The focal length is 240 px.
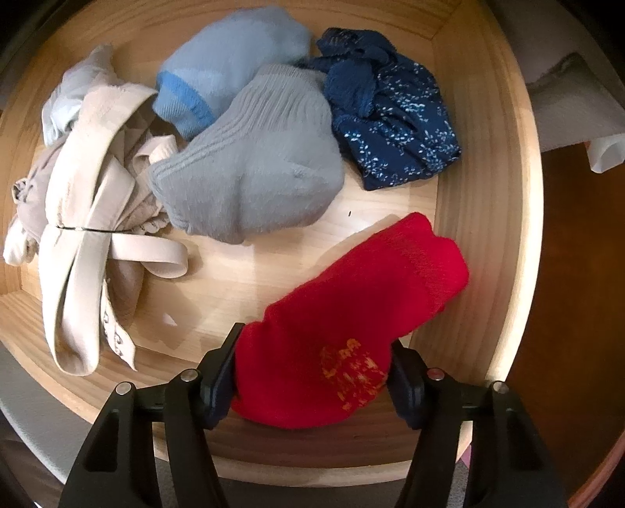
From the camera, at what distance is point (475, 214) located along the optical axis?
0.360 ft

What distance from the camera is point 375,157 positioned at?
0.123 meters

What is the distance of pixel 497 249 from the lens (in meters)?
0.090

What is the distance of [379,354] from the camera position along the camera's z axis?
85 mm

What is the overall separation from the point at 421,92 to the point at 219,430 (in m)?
0.215

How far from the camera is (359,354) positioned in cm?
8.6

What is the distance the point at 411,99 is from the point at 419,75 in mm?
23

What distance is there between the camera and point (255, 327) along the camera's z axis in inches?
3.80

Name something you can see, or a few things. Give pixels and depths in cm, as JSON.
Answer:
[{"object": "dark blue speckled garment", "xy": [390, 109], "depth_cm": 10.8}]

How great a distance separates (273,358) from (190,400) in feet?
0.119

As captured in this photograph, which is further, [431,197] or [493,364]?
[431,197]

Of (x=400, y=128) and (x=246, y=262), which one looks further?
(x=246, y=262)

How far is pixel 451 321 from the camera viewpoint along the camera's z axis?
123 millimetres

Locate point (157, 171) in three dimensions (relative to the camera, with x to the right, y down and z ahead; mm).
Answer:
(-56, -34, 71)

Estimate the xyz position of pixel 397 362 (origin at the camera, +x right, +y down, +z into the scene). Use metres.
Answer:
(0.034, 0.038, 0.083)

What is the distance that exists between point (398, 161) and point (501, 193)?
0.200 ft

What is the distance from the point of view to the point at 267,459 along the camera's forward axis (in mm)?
78
